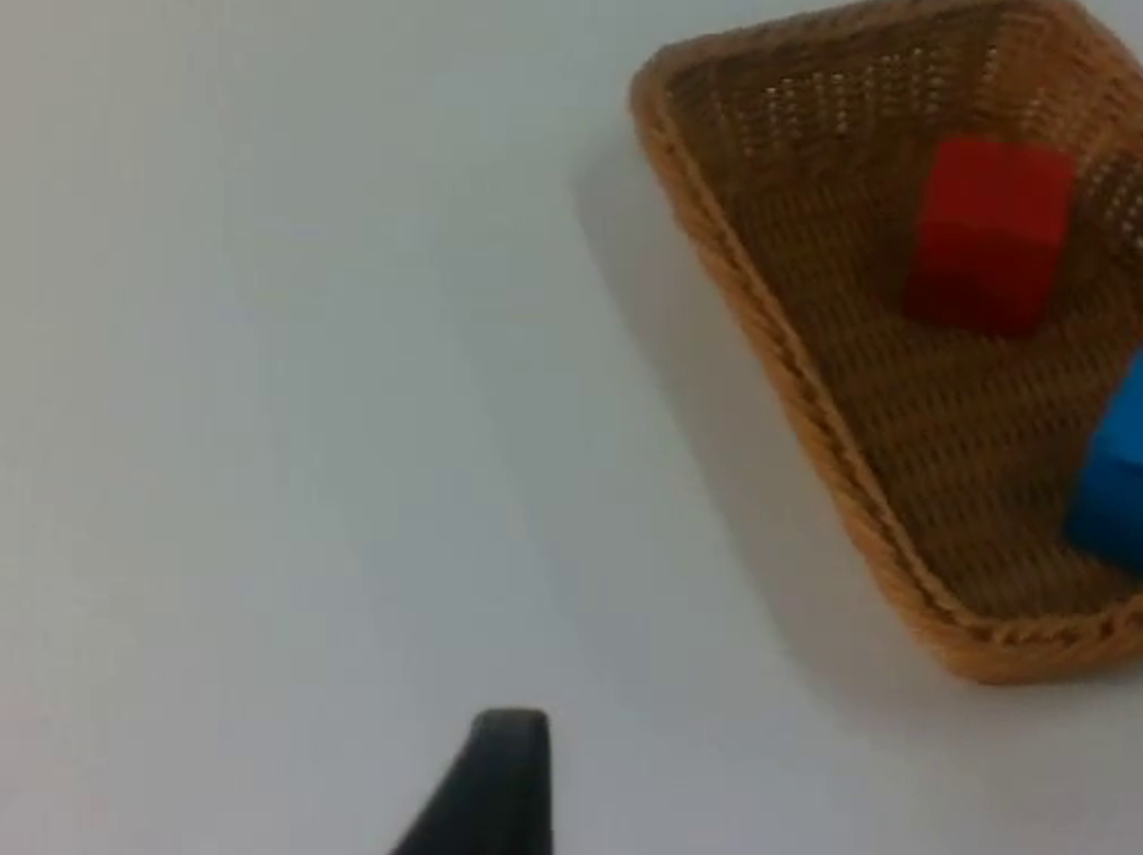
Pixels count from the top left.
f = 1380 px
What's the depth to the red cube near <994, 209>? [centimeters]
48.9cm.
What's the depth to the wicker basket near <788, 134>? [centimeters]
57.2cm.
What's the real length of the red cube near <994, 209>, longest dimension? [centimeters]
6.9cm.
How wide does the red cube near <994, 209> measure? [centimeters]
4.9cm.
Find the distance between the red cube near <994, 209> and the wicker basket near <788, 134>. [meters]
0.112m.
